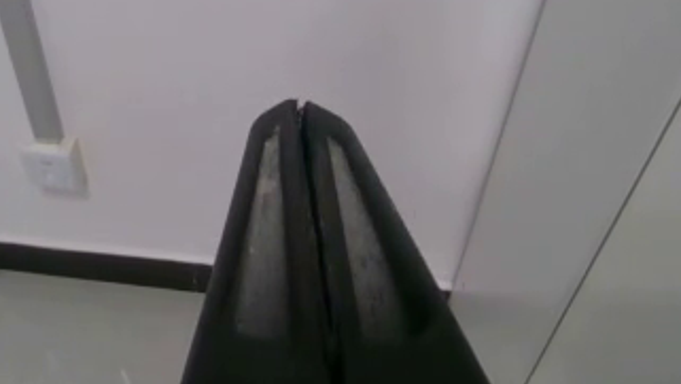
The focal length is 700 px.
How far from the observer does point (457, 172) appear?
0.78m

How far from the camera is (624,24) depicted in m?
0.47

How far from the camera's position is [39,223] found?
0.85 meters

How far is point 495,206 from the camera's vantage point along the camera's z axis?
731 mm

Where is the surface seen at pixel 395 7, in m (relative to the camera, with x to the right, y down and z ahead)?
(0.048, -0.171, 0.642)

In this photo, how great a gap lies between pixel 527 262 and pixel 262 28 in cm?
32.1

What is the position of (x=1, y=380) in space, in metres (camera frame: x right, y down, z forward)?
(-0.418, 0.233, 0.813)

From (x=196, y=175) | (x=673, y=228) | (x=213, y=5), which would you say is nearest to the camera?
(x=673, y=228)

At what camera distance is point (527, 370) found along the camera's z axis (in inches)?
25.12

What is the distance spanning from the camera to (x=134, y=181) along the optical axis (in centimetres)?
79.4

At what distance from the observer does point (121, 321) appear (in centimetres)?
88.3

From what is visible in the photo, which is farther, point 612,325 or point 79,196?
point 79,196

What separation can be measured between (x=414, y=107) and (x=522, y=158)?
122mm

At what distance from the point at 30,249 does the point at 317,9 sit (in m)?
0.51

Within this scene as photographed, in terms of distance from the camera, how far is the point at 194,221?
2.767 feet

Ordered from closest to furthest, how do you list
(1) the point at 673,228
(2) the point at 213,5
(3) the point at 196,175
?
(1) the point at 673,228 → (2) the point at 213,5 → (3) the point at 196,175

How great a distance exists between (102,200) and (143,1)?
28.7 cm

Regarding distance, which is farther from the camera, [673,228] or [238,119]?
[238,119]

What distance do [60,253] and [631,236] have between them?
680 mm

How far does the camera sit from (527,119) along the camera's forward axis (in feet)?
2.12

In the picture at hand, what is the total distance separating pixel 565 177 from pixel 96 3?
1.452 feet

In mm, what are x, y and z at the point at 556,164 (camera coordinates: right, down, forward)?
(168, -24, 578)
